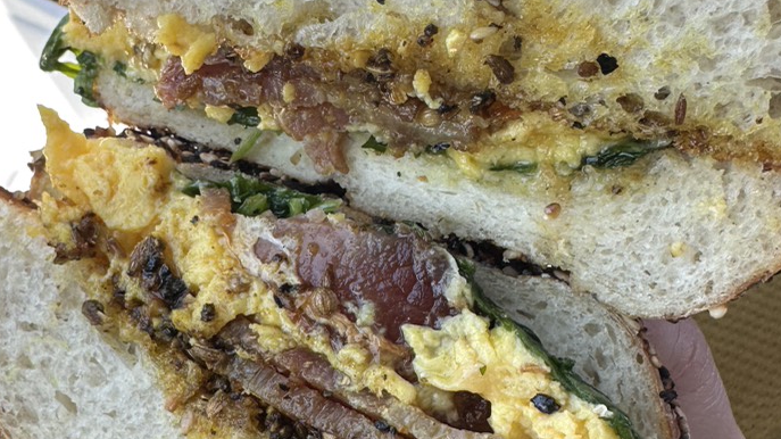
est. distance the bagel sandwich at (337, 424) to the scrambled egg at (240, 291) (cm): 2.2
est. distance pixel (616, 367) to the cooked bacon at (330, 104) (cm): 5.3
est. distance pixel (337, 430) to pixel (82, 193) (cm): 4.9
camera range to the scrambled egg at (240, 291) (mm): 184
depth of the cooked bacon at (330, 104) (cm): 18.8
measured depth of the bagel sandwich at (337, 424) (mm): 180
